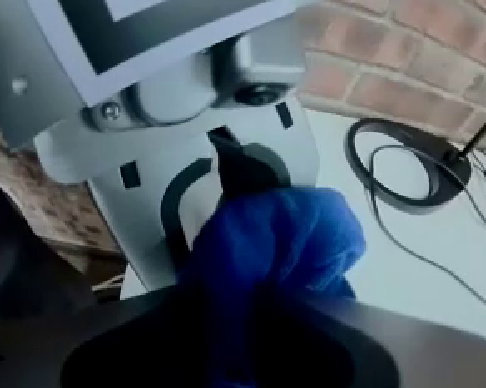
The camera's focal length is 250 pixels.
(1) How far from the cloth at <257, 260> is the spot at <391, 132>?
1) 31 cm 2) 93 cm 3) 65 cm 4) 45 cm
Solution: 1
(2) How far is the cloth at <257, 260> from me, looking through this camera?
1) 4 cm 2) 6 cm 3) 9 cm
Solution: 3
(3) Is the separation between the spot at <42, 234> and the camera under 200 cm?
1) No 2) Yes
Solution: 2
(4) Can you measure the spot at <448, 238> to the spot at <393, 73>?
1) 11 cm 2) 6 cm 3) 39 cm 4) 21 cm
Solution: 4
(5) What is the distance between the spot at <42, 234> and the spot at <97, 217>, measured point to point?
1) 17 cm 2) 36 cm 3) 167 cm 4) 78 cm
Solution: 2
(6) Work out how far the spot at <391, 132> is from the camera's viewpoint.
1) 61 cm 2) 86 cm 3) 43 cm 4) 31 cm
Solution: 4
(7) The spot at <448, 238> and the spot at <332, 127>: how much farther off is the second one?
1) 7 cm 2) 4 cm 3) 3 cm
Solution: 1
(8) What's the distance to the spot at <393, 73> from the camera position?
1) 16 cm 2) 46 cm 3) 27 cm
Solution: 3
